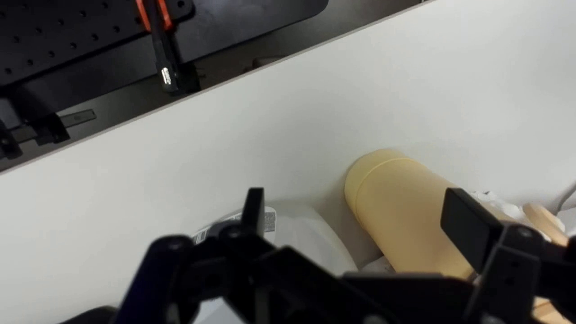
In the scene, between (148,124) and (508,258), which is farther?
(148,124)

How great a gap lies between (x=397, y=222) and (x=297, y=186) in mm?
146

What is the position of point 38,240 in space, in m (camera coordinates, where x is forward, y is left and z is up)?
(0.370, 0.282, -0.087)

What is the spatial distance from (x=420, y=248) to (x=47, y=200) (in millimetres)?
377

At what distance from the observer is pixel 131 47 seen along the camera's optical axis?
38.3 centimetres

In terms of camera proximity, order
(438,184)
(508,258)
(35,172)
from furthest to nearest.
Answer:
1. (35,172)
2. (438,184)
3. (508,258)

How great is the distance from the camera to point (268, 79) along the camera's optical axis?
0.353m

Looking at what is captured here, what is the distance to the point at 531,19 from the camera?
0.370 meters

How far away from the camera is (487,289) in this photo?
8.0 centimetres

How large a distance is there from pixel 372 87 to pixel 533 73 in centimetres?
19.6

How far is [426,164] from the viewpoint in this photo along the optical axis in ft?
1.326

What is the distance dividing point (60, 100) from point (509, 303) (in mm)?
465

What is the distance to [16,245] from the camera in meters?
0.368

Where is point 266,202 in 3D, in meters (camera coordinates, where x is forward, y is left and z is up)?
(0.388, 0.028, -0.047)

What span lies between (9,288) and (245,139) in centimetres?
32.4

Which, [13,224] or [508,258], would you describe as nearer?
[508,258]

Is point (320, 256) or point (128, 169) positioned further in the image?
point (128, 169)

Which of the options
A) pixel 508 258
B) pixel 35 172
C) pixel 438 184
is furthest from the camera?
pixel 35 172

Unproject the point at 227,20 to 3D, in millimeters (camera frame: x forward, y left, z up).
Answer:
(387, 74, 167)

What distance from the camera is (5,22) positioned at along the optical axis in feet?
1.157

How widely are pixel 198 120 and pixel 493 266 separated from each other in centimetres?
31.5

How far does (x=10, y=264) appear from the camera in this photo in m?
0.373

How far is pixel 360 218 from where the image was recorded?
35.9 cm
